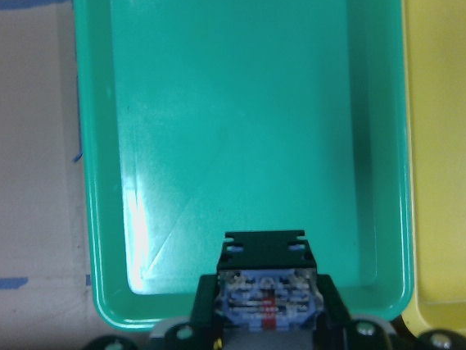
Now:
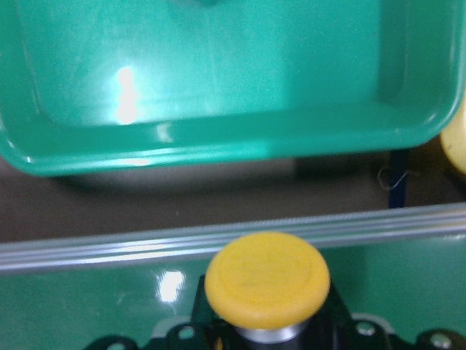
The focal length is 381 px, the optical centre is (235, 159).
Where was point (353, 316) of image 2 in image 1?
on the gripper
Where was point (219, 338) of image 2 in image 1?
on the gripper
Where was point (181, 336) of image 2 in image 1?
on the gripper
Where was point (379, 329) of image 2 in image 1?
on the gripper
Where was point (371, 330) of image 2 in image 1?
on the gripper
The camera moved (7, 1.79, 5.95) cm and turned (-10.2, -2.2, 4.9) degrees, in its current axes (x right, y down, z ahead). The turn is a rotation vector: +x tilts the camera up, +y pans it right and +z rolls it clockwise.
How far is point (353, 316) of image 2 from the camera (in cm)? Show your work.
Match in image 1: it moves with the camera, so can't triangulate
Estimated depth ≈ 11.8 cm
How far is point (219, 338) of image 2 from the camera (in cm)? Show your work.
Match in image 1: it moves with the camera, so can't triangulate
Estimated depth ≈ 10.9 cm
